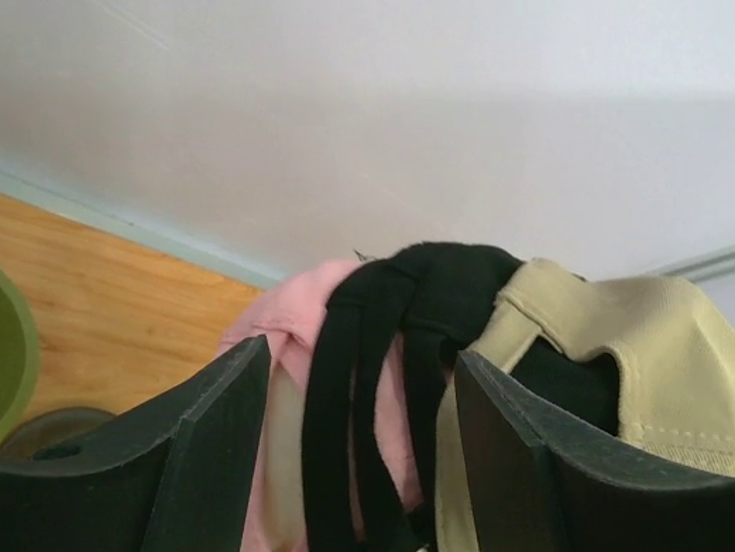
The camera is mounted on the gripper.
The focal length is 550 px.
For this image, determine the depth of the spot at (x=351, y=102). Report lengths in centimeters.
Close to 48.5 centimeters.
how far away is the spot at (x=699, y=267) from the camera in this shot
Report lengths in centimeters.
The spot at (x=699, y=267) sits about 81.6 centimeters away.
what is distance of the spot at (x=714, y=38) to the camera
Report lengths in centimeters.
I'd say 44.8 centimeters.
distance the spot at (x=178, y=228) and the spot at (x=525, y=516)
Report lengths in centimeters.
The distance is about 62.3 centimeters.
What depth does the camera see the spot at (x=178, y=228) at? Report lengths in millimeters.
I'd say 648 millimeters.
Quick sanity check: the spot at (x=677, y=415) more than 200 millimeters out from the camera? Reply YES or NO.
NO.
